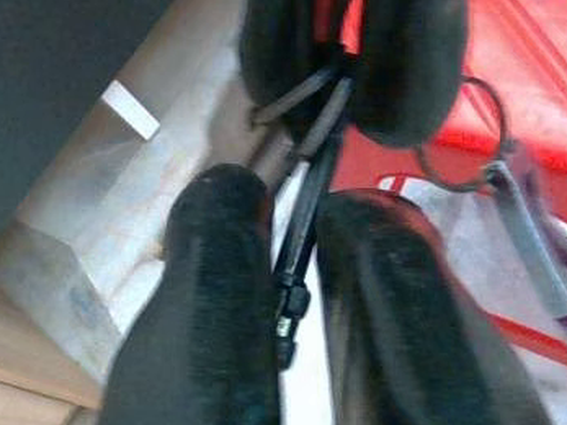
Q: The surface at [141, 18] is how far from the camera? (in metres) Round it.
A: 0.88
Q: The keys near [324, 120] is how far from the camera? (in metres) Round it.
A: 0.10
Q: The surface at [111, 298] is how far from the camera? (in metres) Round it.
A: 1.00
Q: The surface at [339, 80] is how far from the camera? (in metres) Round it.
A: 0.10
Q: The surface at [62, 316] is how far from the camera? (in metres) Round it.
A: 1.02
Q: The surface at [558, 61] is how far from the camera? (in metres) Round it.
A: 0.38
